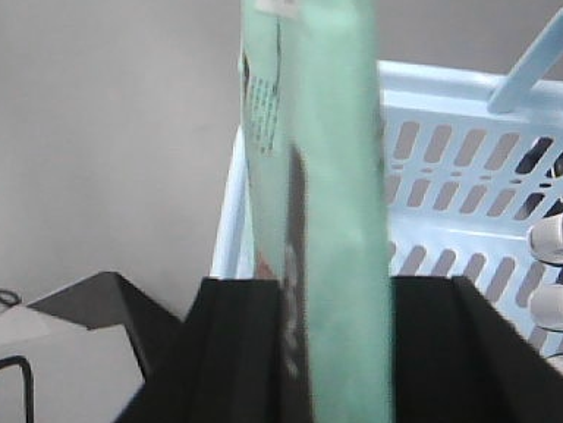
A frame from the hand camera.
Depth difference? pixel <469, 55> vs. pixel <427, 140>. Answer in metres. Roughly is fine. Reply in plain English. 1.0 m.
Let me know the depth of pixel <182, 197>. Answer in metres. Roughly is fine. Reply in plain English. 1.3 m.
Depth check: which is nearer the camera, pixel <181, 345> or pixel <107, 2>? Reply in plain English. The nearer one is pixel <181, 345>.
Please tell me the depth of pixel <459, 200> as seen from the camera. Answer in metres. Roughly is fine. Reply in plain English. 0.4 m from the camera.
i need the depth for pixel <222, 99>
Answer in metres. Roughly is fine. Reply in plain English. Roughly 1.3 m from the viewpoint.
